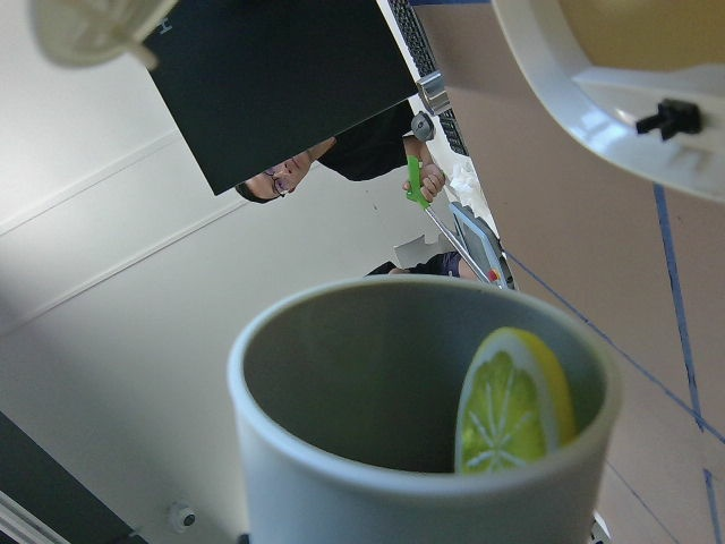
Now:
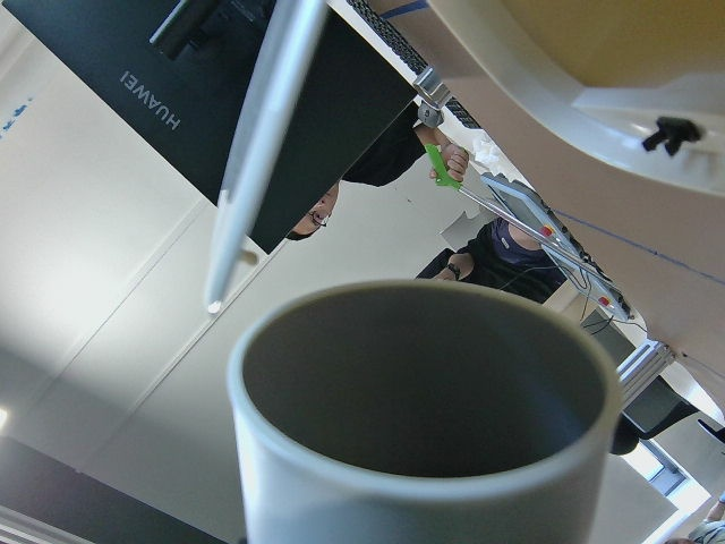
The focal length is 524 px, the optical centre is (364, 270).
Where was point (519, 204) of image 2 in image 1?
[476, 242]
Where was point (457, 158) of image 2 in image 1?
[433, 178]
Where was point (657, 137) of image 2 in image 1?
[655, 119]
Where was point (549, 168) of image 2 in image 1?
[517, 207]
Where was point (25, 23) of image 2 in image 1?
out of view
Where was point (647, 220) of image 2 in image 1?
[590, 285]
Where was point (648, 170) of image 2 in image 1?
[628, 162]
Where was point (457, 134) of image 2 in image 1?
[441, 156]
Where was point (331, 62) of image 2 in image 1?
[345, 28]
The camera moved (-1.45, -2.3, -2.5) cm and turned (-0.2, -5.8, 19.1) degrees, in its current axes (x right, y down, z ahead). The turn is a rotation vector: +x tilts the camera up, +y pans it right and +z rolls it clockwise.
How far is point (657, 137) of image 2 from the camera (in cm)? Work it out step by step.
Same point in image 1: (655, 119)
Lens distortion: small
Without the rotation = (655, 119) rotated by (0.2, 5.8, -19.1) degrees = (656, 7)
Parallax in y = 7 − 137 = -130 px
Pixels from centre = 7 − 270 = -263 px
Depth = (focal length × move down − pixels from centre × move ahead) ÷ parallax = (524 × (-2.3) − (-263) × (-2.5)) ÷ (-130) = (-1205.2 − 657.5) ÷ (-130) = -1862.7 ÷ (-130) = 14.3 cm
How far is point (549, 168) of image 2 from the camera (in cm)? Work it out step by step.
Same point in image 1: (517, 207)
Lens distortion: small
Without the rotation = (517, 207) rotated by (0.2, 5.8, -19.1) degrees = (545, 146)
Parallax in y = 146 − 168 = -22 px
Pixels from centre = 146 − 270 = -124 px
Depth = (focal length × move down − pixels from centre × move ahead) ÷ parallax = (524 × (-2.3) − (-124) × (-2.5)) ÷ (-22) = (-1205.2 − 310) ÷ (-22) = -1515.2 ÷ (-22) = 68.9 cm
